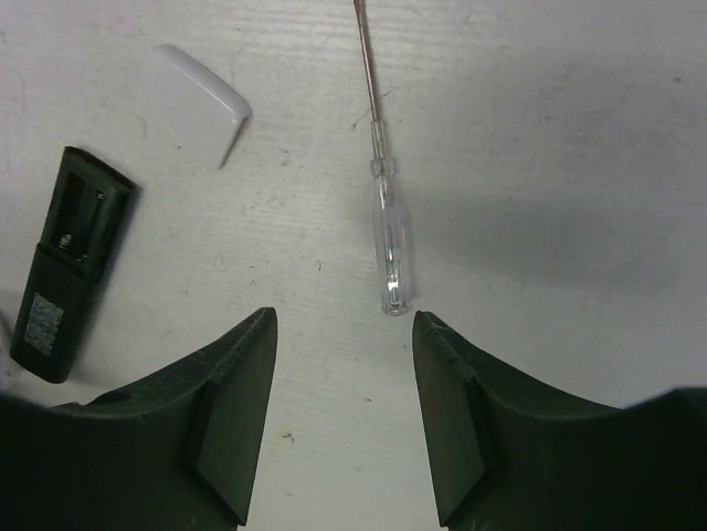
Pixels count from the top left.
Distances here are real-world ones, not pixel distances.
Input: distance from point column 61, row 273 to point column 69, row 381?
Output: 97 mm
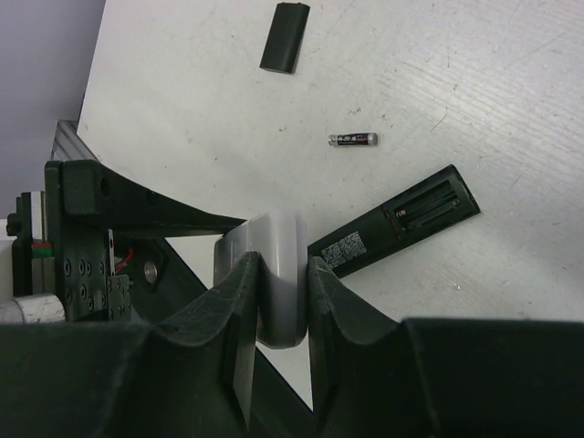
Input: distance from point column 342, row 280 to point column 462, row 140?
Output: 152 mm
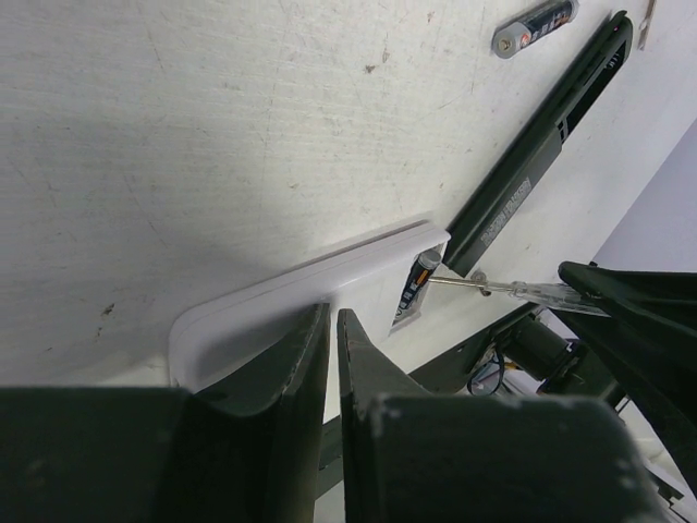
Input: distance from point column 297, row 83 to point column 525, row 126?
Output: 156 mm
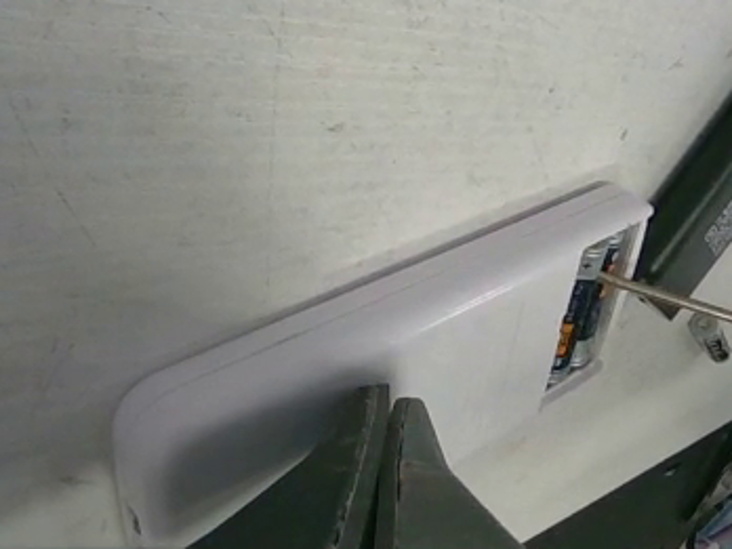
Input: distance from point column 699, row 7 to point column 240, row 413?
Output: 134 mm
